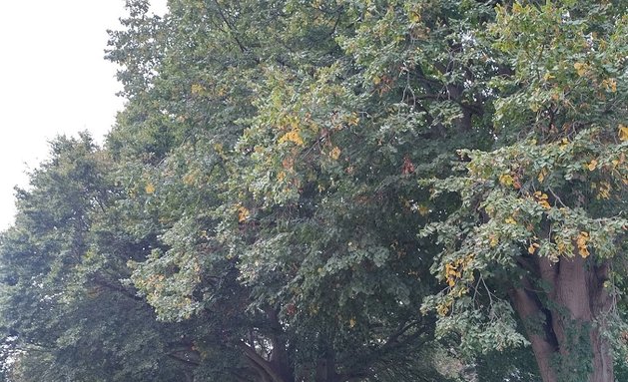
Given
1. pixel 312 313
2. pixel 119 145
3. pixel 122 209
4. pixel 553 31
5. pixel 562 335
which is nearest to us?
pixel 553 31

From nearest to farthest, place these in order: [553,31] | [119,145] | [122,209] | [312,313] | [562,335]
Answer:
[553,31] → [562,335] → [312,313] → [122,209] → [119,145]

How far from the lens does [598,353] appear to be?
8189 millimetres

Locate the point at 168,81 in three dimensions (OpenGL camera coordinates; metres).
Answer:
(-2.31, 1.74, -10.43)

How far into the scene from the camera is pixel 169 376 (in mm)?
16041

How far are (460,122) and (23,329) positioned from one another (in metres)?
10.7

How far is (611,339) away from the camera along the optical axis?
731 centimetres

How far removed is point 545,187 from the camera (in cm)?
647

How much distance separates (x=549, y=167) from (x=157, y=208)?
7.75m

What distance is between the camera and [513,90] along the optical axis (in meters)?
7.50

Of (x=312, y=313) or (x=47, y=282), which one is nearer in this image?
(x=312, y=313)

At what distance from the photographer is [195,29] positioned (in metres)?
10.3

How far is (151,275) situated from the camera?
33.8 feet

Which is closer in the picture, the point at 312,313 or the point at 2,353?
the point at 312,313

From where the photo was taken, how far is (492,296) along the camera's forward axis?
802 cm

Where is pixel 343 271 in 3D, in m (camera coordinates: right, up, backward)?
(0.41, -1.10, -8.99)

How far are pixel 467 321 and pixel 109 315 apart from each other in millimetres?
9342

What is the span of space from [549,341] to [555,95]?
4.05m

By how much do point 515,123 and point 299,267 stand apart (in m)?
3.73

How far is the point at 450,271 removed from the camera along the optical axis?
21.7 feet

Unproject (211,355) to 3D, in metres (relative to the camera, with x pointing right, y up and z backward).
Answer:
(-2.23, -3.58, -14.30)

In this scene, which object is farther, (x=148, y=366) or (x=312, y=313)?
(x=148, y=366)

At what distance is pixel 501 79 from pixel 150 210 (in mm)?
7471
